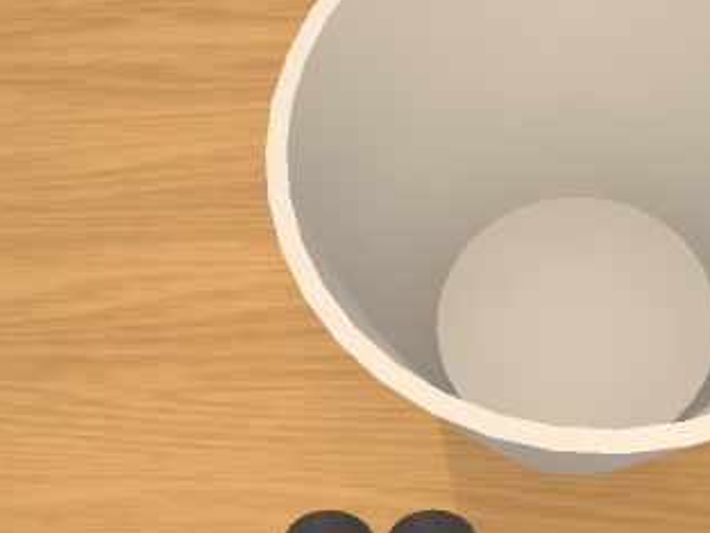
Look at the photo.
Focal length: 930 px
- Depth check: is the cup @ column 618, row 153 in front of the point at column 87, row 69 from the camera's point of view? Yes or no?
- yes
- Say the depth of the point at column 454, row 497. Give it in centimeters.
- approx. 18.6 cm
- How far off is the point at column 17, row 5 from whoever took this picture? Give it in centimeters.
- approx. 26.1 cm
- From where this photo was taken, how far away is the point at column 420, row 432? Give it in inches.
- approx. 7.6 in
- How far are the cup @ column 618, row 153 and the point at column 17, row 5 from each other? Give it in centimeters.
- approx. 16.5 cm
